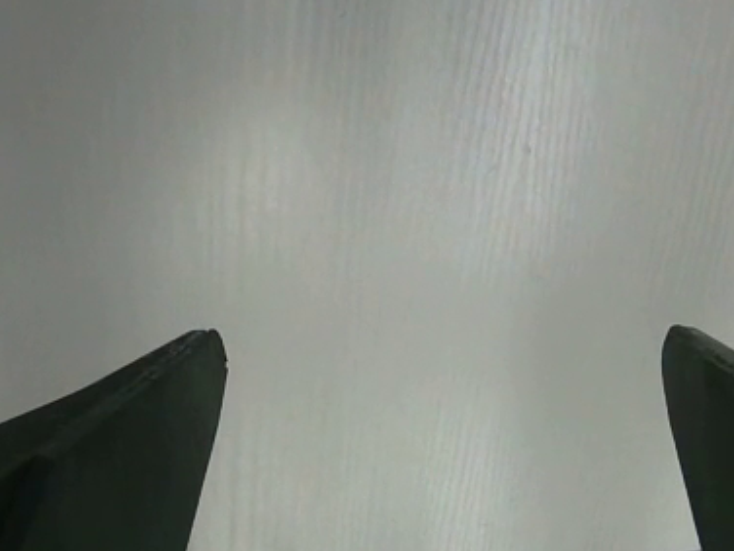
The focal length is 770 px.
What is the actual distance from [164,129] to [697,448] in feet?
0.57

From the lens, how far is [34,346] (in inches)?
10.27

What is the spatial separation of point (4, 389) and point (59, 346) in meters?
0.03

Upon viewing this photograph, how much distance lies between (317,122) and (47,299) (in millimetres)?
104

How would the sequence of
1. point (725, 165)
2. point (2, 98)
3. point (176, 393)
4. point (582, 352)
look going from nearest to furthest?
point (176, 393) → point (2, 98) → point (725, 165) → point (582, 352)

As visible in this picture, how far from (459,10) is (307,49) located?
0.05 meters

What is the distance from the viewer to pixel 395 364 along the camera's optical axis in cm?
29.0

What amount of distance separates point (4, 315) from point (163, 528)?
158mm

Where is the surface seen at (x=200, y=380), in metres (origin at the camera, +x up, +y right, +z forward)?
(-0.018, -0.029, 0.138)

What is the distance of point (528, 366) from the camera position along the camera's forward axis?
30.2cm

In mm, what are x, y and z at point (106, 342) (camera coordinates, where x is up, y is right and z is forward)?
(-22, -86, 264)

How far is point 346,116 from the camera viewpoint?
0.24 metres

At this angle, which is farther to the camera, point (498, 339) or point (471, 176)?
point (498, 339)

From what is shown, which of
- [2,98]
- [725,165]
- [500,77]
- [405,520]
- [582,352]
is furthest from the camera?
[405,520]

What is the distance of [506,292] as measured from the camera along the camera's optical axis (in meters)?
0.28

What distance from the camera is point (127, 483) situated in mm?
109

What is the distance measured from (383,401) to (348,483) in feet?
0.14

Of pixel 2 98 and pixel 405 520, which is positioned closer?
pixel 2 98

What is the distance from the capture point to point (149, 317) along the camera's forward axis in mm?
262

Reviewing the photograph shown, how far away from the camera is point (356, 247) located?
26.3 centimetres

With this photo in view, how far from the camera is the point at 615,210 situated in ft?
0.90

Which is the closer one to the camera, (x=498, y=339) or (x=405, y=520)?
(x=498, y=339)

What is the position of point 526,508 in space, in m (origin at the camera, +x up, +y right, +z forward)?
(-0.105, 0.072, 0.343)
